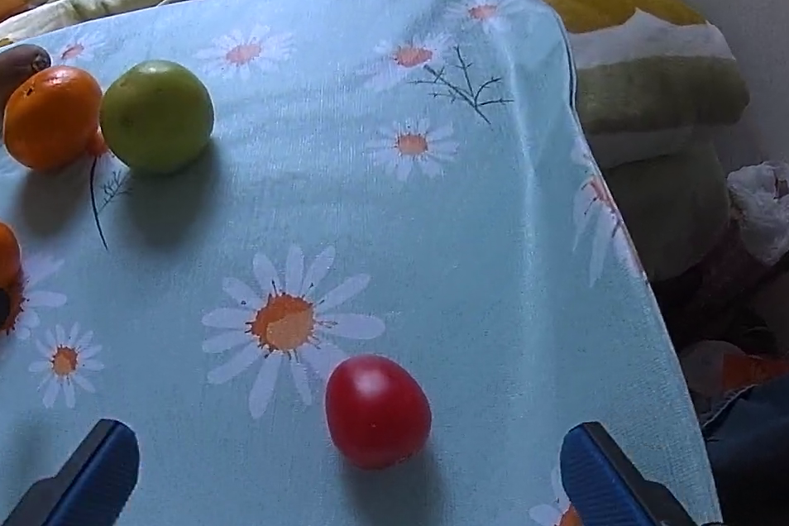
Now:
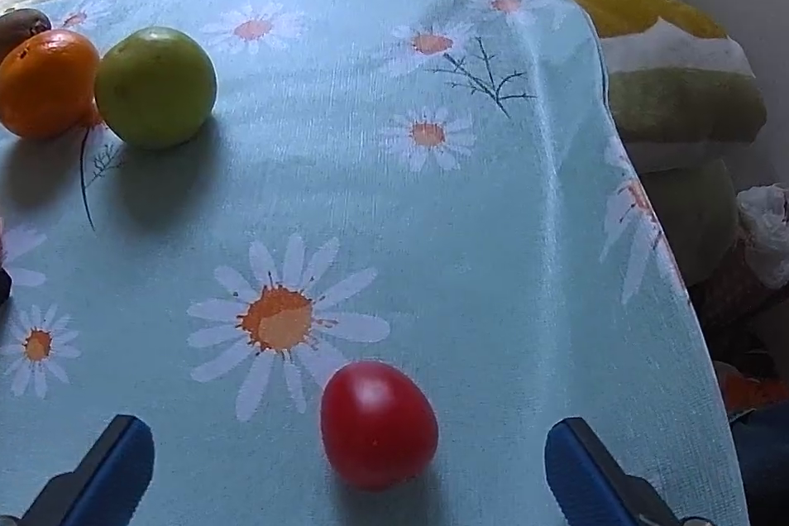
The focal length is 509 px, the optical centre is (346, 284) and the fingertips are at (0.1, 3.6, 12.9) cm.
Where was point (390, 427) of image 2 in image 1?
[387, 412]
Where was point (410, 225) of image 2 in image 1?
[400, 230]
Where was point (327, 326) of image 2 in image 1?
[328, 326]
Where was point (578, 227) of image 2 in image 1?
[553, 222]
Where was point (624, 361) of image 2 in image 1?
[593, 342]
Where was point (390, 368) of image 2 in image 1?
[386, 360]
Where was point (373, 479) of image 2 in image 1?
[375, 459]
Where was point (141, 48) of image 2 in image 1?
[142, 81]
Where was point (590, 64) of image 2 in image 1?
[560, 66]
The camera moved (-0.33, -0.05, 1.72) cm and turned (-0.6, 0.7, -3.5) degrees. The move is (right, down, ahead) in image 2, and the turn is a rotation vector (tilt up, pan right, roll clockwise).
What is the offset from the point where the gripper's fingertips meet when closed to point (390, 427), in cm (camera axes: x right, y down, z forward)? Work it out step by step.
Same point in image 1: (387, 412)
Lens distortion: small
With the camera's turn undone = (387, 412) rotated by (0.6, -0.7, 3.5) degrees = (373, 408)
Parallax in y = 408 - 427 = -19 px
Pixels from centre = 408 - 284 = 124 px
Depth = (focal length · move down - pixels from centre · move ahead) / parallax = (509 · (-0.05) - 124 · 1.72) / (-19) = (-25.45 - 213.28) / (-19) = -238.73 / (-19) = 12.6 cm
Right of the camera = (x - centre x) · depth / focal length = (390 - 346) · 12.6 / 509 = 1.1 cm
Down from the camera = (y - centre y) · depth / focal length = (427 - 284) · 12.6 / 509 = 3.5 cm
From the fingertips = (right, down, depth) - fingertips = (1.1, 3.5, 12.6) - (0.1, 3.6, 12.9) = (1.0, -0.1, -0.3) cm
Between the fingers? yes
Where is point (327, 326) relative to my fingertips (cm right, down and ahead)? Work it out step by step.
Same point in image 1: (328, 326)
Lens distortion: small
With the camera's turn undone = (328, 326) rotated by (0.6, -0.7, 3.5) degrees = (319, 319)
Parallax in x = 319 - 327 = -8 px, too small to triangulate
Estimated depth ≈ 16.1 cm
Right of the camera = (x - centre x) · depth / focal length = (327 - 346) · 16.1 / 509 = -0.6 cm
Down from the camera = (y - centre y) · depth / focal length = (326 - 284) · 16.1 / 509 = 1.3 cm
From the fingertips = (right, down, depth) - fingertips = (-0.6, 1.3, 16.1) - (0.1, 3.6, 12.9) = (-0.7, -2.3, 3.2) cm
Between the fingers? no
